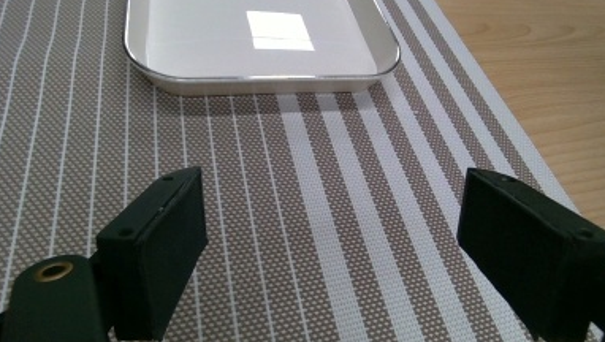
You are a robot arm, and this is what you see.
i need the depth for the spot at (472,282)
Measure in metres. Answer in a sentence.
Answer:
The camera is separated from the spot at (472,282) by 0.15 m.
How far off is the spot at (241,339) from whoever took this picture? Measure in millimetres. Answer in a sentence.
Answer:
The depth of the spot at (241,339) is 125 mm.
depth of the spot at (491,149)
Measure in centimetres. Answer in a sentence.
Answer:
The camera sees the spot at (491,149) at a depth of 20 cm.
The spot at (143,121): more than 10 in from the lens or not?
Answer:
No
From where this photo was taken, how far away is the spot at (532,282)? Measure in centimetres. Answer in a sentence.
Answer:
The range from the camera to the spot at (532,282) is 7 cm.
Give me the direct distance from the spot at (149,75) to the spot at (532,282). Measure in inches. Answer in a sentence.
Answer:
Going straight from the spot at (149,75) to the spot at (532,282) covers 6 in.
